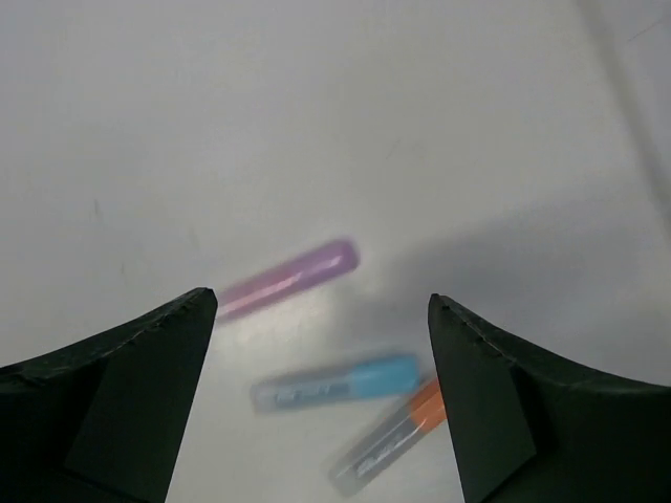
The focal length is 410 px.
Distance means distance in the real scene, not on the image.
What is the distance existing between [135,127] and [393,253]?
22.7cm

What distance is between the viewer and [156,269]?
0.316 meters

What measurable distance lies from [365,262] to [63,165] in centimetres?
26.0

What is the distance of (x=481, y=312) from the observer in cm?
27.9

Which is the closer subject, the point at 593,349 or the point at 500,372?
the point at 500,372

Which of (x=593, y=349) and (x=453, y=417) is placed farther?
(x=593, y=349)

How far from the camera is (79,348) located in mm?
90

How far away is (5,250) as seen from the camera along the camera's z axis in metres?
0.338

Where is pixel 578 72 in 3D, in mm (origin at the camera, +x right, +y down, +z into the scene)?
(166, -125, 278)

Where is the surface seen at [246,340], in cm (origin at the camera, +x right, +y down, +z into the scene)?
(-6.5, 6.2, 30.2)

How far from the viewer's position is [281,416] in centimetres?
29.5

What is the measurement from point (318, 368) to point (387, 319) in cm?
6.0

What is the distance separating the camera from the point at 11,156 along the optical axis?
0.342 meters

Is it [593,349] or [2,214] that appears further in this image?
[2,214]

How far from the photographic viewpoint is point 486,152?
28.4 cm

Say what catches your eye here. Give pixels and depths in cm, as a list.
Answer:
- blue highlighter (338, 381): 28.7 cm
- pink highlighter (288, 278): 29.2 cm

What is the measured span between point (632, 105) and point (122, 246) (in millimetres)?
381

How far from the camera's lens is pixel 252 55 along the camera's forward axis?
1.033ft
